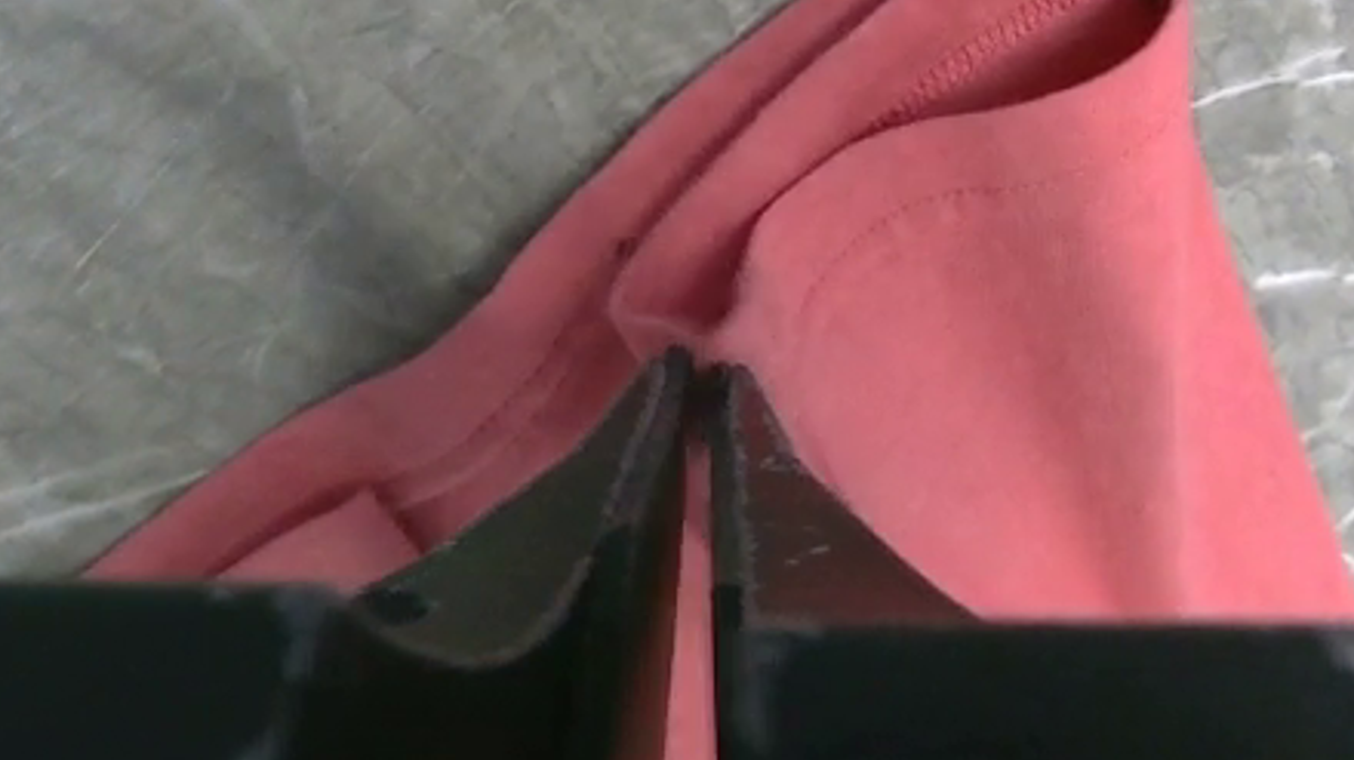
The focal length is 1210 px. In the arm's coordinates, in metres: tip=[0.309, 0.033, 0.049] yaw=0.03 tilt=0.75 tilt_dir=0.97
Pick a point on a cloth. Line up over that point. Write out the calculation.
Cloth: pixel (924, 204)
Spot straight below the gripper: (609, 314)
Error right in the picture ≈ 0.051 m
Error up in the picture ≈ 0.011 m
Picture right, in the arm's axes = (cos(yaw), sin(yaw)) = (cos(0.03), sin(0.03)) = (1.000, 0.030)
Picture up, in the arm's axes = (-sin(yaw), cos(yaw)) = (-0.030, 1.000)
Move = error right × picture right + error up × picture up = 0.051 × (1.000, 0.030) + 0.011 × (-0.030, 1.000) = (0.051, 0.013) m
New position = tip + move = (0.309, 0.033) + (0.051, 0.013) = (0.360, 0.046) m
Distance to move = √(0.051² + 0.013²) = 0.053 m
Lined up before the move (within 0.02 m)? 0.053 ≥ 0.02, so no
